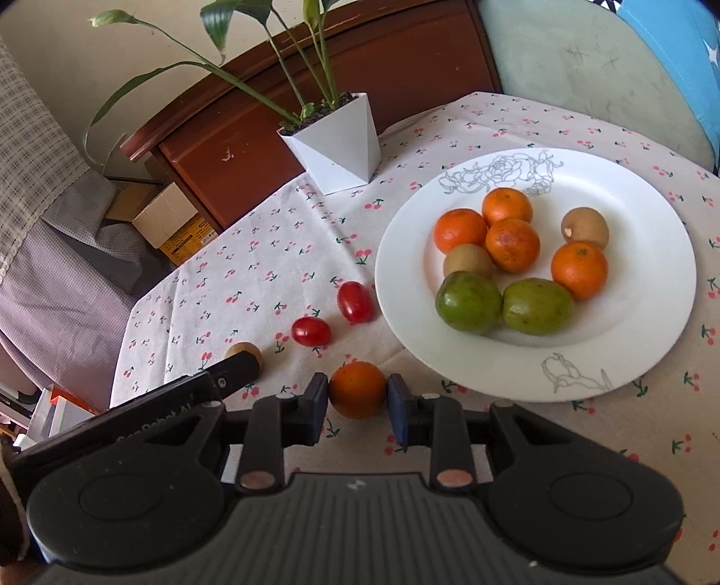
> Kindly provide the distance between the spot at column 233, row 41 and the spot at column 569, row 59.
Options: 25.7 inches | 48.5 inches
25.7 inches
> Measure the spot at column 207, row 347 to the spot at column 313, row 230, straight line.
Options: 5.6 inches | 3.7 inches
5.6 inches
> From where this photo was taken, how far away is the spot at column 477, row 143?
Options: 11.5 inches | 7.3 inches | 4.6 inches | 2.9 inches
11.5 inches
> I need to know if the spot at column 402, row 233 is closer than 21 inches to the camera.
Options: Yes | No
Yes
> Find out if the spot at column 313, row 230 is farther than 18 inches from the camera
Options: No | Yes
No
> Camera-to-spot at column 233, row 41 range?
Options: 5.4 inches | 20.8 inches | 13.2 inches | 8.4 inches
20.8 inches
